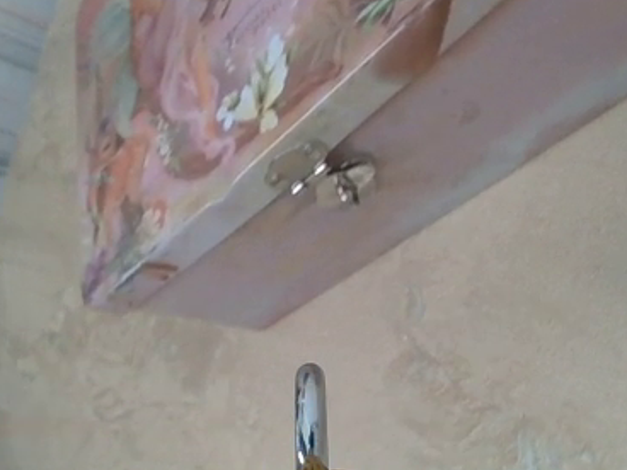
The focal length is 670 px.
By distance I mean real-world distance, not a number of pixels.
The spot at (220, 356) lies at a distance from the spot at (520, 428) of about 17 centimetres.
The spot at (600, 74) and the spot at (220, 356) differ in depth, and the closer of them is the spot at (600, 74).
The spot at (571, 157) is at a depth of 22 centimetres.
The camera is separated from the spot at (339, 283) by 29 centimetres.
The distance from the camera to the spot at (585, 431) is 19 centimetres.
